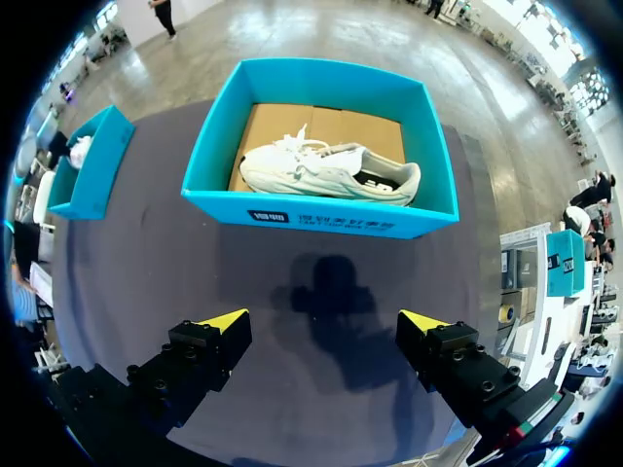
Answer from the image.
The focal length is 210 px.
**between point 194,112 and point 281,370 which is further from camera**
Point 194,112

**I need the actual distance from point 321,74 to point 438,206, not the on-screen one.**
0.328 meters

**Which of point 495,235 and point 438,206 is at the greater distance from the camera?**
Point 495,235

**What's the camera depth reading for point 321,74?**
0.304 meters

**Checking: how far is point 152,269 from my camera right now?**
0.309 meters

**how far apart point 152,269 and point 370,304**
0.443 meters

**How far is point 370,304 from me, looking through this camera?**
0.348 meters

**How far do you reckon point 194,112 is from point 281,370?**
0.630 meters

